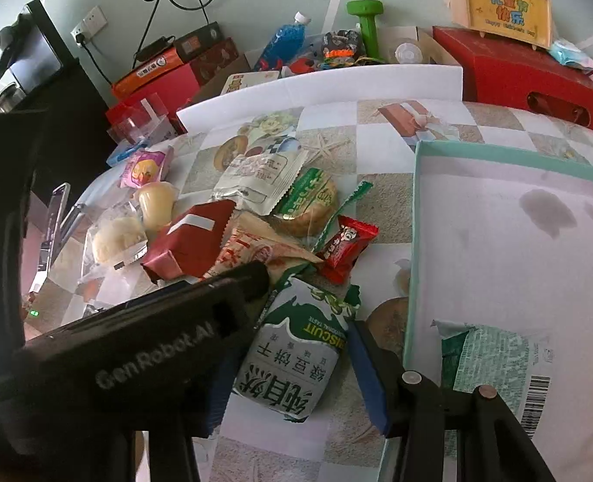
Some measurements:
**Estimate the real-world distance between pixel 365,60 and pixel 476,358. In cm, please.**
51.2 cm

**Estimate the real-world distance between pixel 402,228 and pixel 509,298. In cm, please.**
8.5 cm

**Estimate the real-world distance between pixel 206,325 and pixel 395,89. In cm, please.**
32.5 cm

**Judge whether pixel 509,298 lies more than 20 cm away from the camera.**
No

**If I'm looking through this camera, how far away is pixel 206,325, in cm?**
7.0 cm

**Which is closer to where the photo was taken from, pixel 476,358 or pixel 188,271?**
Pixel 476,358

**Depth to pixel 402,228, please. In cm, please.**
16.9 cm

